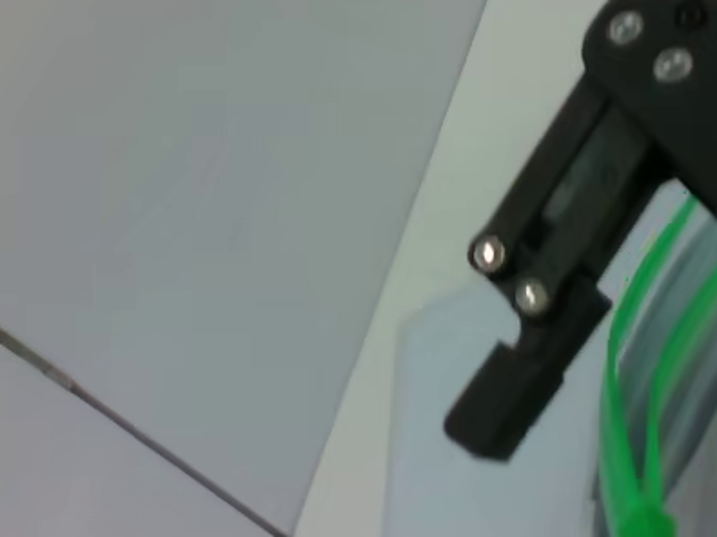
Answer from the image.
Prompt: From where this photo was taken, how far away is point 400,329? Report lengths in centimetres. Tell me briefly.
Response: Looks like 52.0 cm.

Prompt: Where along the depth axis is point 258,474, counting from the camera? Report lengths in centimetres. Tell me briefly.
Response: Roughly 46.7 cm from the viewpoint.

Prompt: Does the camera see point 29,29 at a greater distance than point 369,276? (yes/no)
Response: no

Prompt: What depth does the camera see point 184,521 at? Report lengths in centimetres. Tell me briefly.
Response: Looks like 43.5 cm.

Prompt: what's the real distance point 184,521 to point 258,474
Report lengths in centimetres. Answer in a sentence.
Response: The distance is about 4.3 cm.

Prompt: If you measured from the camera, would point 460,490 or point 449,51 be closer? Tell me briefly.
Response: Point 460,490.

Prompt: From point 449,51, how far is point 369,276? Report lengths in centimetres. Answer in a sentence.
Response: It's about 15.9 cm.

